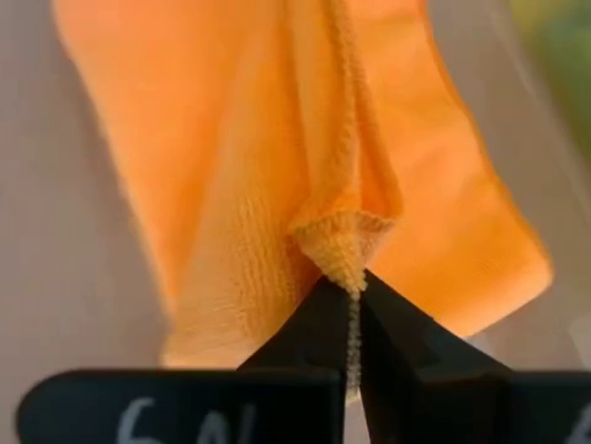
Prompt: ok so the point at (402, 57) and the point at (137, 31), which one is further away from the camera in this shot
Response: the point at (402, 57)

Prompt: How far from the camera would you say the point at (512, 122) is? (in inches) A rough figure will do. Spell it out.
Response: nine inches

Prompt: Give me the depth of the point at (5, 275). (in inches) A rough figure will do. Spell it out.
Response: six inches

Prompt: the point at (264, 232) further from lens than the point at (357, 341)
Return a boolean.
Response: true

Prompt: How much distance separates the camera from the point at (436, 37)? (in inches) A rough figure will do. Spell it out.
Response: nine inches

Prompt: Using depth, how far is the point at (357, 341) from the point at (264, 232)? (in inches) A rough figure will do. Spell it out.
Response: two inches

